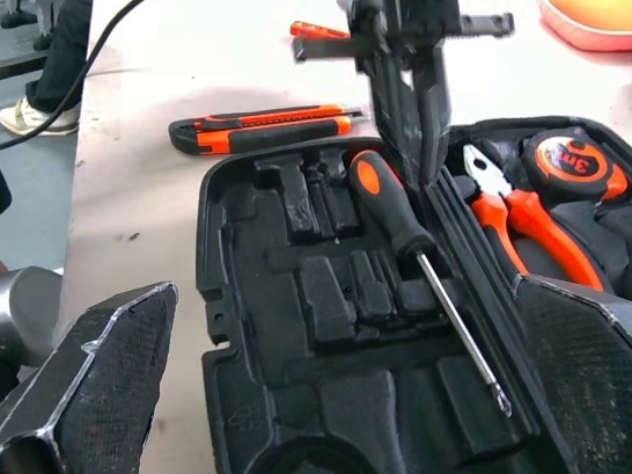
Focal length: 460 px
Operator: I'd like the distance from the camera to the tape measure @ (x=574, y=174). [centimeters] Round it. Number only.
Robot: 29
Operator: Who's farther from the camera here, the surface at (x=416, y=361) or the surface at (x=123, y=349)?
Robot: surface at (x=416, y=361)
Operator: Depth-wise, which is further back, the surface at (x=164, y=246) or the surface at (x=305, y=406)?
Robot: surface at (x=164, y=246)
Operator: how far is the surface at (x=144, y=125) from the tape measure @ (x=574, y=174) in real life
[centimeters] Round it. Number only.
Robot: 32
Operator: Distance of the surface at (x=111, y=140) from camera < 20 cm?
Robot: no
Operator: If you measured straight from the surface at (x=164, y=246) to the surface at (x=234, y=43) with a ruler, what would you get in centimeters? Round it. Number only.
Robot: 26
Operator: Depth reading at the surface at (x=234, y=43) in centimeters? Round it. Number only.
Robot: 46
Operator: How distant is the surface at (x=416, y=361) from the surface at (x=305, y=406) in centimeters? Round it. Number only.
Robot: 6
